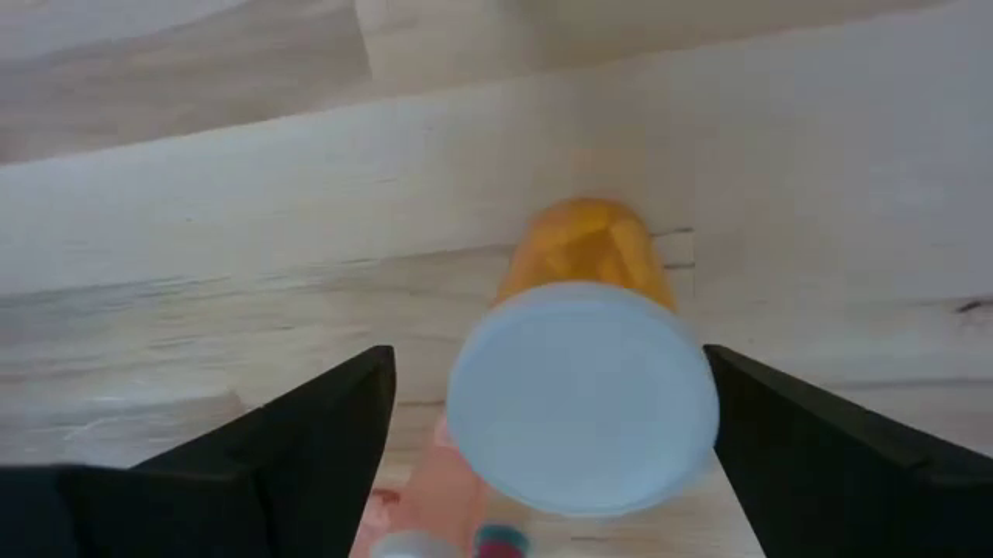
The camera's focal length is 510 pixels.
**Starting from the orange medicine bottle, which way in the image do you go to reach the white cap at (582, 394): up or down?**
Down

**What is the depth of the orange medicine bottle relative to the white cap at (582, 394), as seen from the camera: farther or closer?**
Farther

